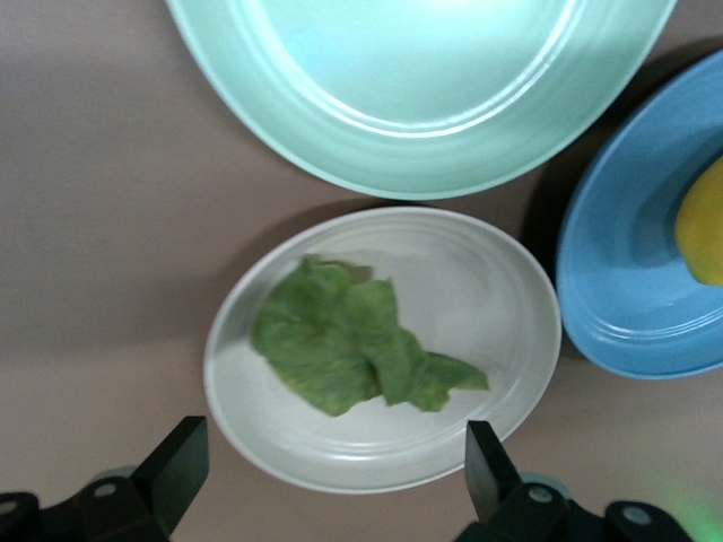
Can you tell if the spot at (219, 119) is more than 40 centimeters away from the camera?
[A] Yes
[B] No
[B]
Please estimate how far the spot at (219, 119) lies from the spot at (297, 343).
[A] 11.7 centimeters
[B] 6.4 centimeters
[A]
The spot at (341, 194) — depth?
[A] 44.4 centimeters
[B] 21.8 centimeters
[B]
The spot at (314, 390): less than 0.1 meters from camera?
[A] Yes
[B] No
[B]
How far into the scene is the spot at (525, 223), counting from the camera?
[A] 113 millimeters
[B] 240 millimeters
[B]
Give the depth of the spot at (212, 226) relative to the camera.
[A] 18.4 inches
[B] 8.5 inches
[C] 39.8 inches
[B]
